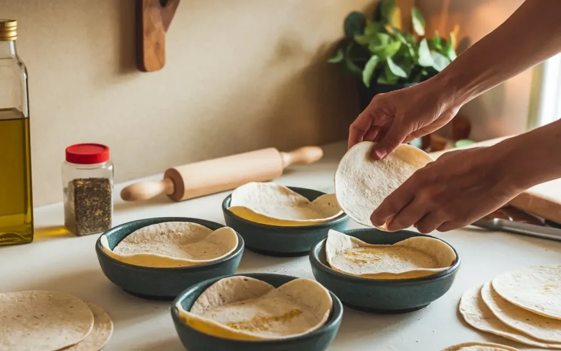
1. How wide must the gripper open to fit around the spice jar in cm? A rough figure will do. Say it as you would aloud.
six centimetres
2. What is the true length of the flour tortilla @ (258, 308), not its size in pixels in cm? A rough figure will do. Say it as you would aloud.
fifteen centimetres
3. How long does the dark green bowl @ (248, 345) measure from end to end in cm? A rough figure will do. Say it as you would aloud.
fifteen centimetres
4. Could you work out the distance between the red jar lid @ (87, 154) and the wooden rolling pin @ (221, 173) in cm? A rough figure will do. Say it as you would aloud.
twenty-three centimetres
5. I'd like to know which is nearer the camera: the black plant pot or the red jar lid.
the red jar lid
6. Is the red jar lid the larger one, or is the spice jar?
the spice jar
